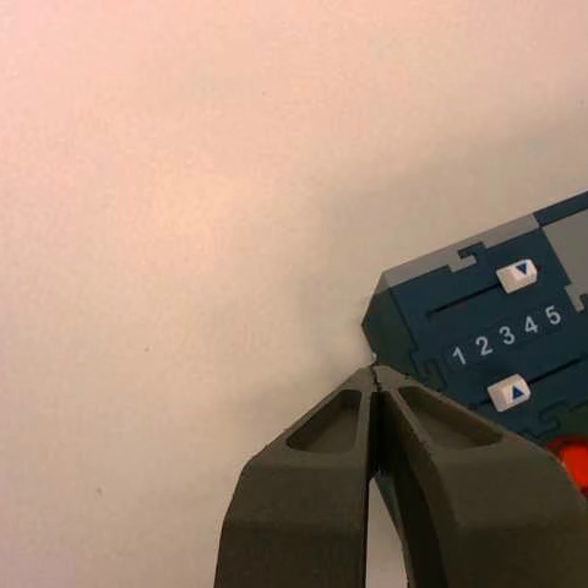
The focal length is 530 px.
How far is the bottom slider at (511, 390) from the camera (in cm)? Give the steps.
Real span: about 2.0 cm
Opposite edges: (491, 401), (526, 384)
Apparent span = sqrt((526 - 491)^2 + (401 - 384)^2) = 39 px
Depth = focal length * real span / apparent span = 530 * 2.0 / 39 = 27.2 cm
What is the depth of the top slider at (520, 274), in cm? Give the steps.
Real span: about 2.1 cm
Opposite edges: (500, 282), (537, 269)
Apparent span = sqrt((537 - 500)^2 + (282 - 269)^2) = 39 px
Depth = focal length * real span / apparent span = 530 * 2.1 / 39 = 28.5 cm
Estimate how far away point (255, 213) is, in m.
0.395
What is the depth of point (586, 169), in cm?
42.3
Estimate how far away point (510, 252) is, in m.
0.306
